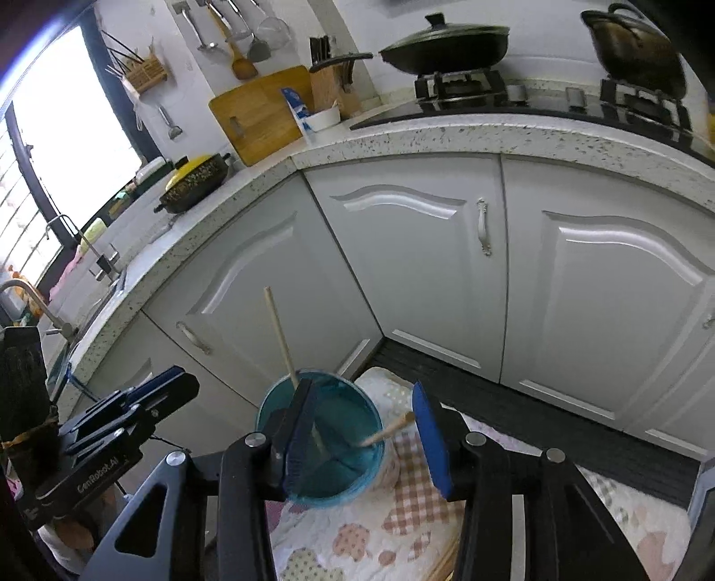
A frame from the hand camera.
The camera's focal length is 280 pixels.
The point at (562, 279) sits 36 centimeters from the camera.
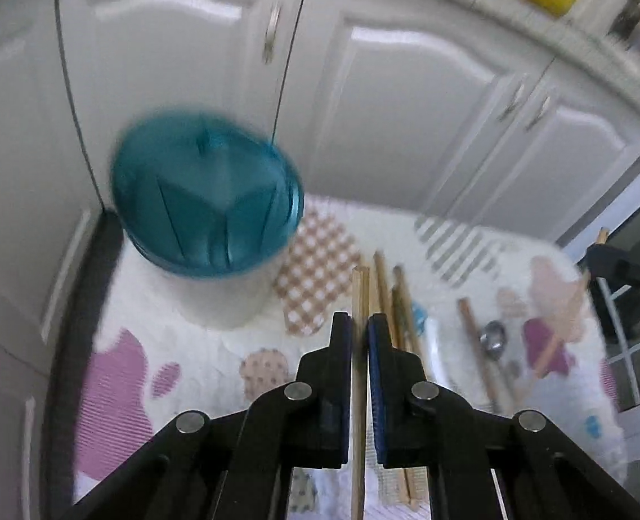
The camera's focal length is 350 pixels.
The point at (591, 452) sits 26 centimeters from the camera.
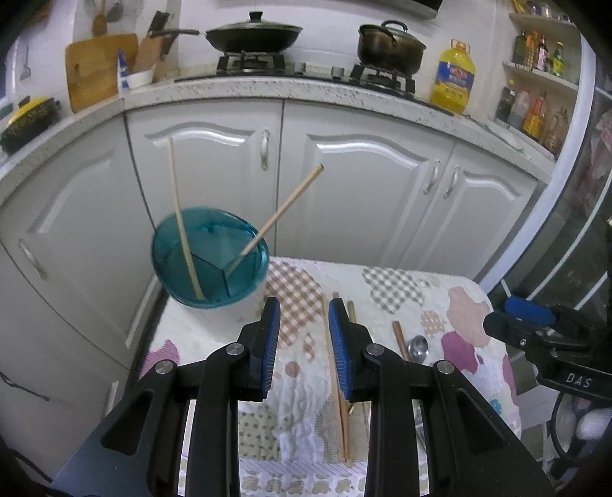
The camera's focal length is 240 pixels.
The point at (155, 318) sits 77 centimeters from the camera.
